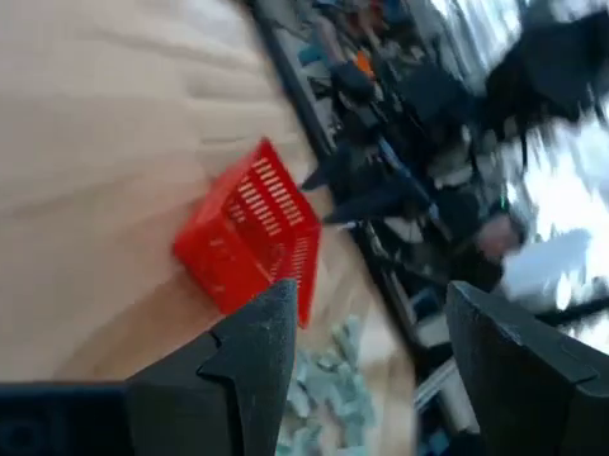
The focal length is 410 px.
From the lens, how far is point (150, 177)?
305mm

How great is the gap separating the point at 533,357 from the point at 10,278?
0.696 ft

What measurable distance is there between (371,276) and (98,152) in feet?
1.74

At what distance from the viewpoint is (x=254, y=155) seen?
35.3 centimetres

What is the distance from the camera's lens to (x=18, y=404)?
0.04 m

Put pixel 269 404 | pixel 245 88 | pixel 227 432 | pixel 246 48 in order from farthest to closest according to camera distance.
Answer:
pixel 246 48 → pixel 245 88 → pixel 269 404 → pixel 227 432

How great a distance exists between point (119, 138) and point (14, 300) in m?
0.14

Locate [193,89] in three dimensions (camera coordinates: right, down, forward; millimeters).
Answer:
(-106, -135, 410)

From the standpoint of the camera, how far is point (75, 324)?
0.694 feet

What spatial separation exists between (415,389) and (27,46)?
26.84 inches

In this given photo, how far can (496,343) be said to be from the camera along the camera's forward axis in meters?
0.08

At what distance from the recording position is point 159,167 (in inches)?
12.49

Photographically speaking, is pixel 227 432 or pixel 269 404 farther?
pixel 269 404

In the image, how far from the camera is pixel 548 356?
6.4 cm

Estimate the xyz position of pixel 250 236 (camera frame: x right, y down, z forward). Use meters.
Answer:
(-0.050, 0.008, 0.397)

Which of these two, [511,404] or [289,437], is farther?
[289,437]

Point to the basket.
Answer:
(249, 238)

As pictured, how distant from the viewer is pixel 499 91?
296 millimetres
